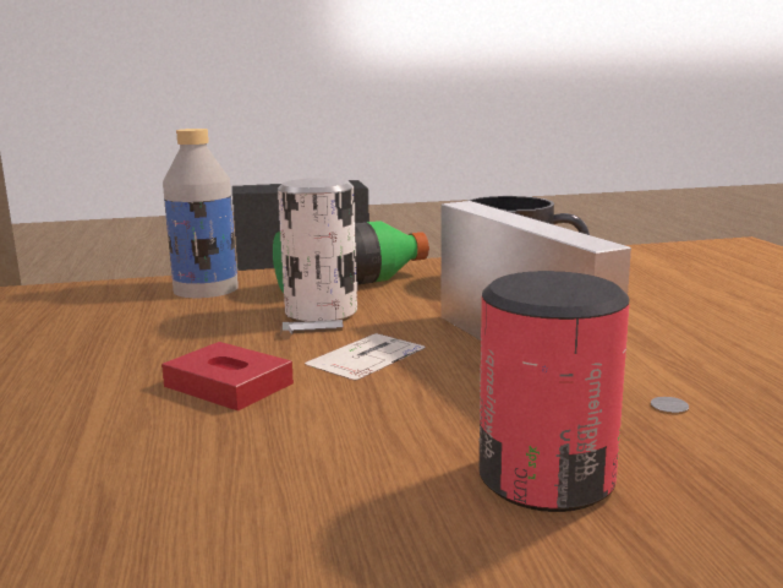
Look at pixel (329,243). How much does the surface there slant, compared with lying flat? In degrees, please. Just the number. 90
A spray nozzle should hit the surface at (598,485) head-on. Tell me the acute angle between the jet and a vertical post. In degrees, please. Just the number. 90
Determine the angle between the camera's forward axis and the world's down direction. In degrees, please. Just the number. 73
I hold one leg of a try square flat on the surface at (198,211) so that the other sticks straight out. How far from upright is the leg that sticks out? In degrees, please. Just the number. 90
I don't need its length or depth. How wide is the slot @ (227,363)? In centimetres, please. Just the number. 1.8
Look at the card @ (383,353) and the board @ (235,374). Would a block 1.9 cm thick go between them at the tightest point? Yes.
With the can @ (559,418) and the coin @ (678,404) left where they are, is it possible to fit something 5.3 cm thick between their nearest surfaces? Yes.
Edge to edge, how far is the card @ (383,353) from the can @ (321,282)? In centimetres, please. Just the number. 4.4
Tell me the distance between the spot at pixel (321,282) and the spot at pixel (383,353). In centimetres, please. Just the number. 9.8
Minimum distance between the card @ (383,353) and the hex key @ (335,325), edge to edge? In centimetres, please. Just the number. 2.8
